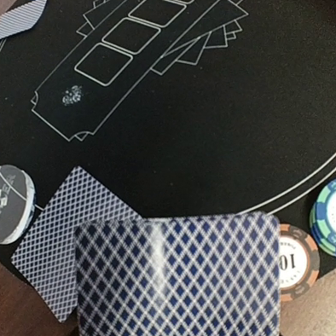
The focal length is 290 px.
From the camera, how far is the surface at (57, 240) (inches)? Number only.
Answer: 6.8
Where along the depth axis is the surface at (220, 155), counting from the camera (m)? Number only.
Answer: 0.170
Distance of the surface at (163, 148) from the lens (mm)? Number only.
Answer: 181
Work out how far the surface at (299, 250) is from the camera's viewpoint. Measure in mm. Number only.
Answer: 130
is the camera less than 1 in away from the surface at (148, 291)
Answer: Nope.
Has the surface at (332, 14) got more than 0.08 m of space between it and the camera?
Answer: Yep.
